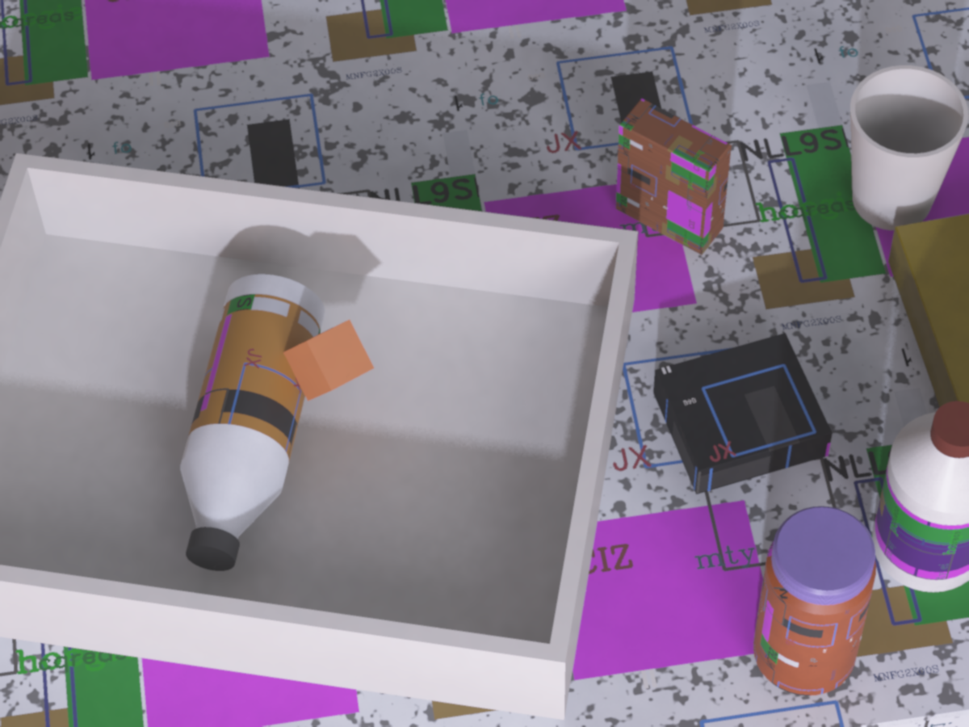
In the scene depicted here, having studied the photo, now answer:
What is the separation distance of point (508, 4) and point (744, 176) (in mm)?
219

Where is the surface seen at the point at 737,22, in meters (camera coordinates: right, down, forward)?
(0.176, -0.238, 1.750)

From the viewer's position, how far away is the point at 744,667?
58.30 inches

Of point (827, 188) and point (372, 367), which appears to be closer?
point (372, 367)

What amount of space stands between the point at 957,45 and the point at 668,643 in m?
0.505

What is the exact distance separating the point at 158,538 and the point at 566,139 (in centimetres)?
39.8

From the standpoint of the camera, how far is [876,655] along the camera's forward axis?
1.484 m

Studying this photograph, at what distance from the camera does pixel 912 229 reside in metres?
1.601

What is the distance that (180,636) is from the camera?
57.39 inches

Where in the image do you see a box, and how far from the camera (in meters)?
(741,413), 1.543 meters

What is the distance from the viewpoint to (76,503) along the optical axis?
1.547 metres

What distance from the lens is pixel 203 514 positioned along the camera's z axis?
1.491m

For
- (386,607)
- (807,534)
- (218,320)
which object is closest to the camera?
(807,534)

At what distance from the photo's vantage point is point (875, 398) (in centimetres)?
158.0

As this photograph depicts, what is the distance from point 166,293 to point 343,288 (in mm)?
115

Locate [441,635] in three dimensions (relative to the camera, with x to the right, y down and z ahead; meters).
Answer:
(-0.024, 0.153, 1.413)

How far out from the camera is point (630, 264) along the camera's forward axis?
1548 millimetres

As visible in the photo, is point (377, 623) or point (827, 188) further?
point (827, 188)

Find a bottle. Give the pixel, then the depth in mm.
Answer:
(245, 413), 1506 mm
